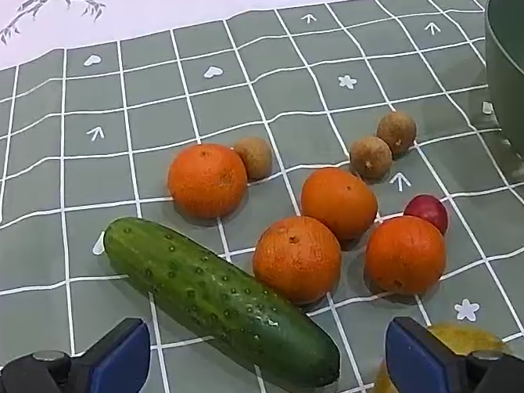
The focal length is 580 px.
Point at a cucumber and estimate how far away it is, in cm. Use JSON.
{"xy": [209, 294], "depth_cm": 27.8}
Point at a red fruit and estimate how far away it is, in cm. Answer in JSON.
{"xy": [422, 206], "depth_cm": 32.5}
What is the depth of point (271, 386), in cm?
28.0
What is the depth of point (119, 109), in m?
0.424
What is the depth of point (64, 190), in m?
0.364
